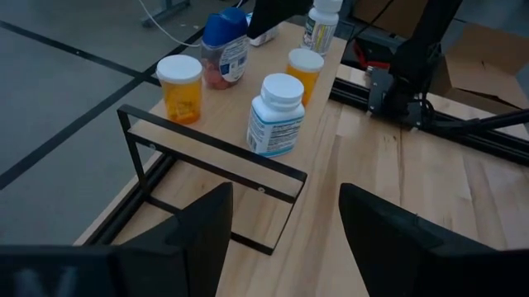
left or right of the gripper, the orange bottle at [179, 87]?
left
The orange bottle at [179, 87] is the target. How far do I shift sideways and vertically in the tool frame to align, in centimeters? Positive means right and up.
[-9.9, 2.3]
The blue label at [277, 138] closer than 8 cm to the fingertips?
No
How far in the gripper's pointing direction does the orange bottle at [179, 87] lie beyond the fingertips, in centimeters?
18.1
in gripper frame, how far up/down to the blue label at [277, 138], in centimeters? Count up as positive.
-2.6
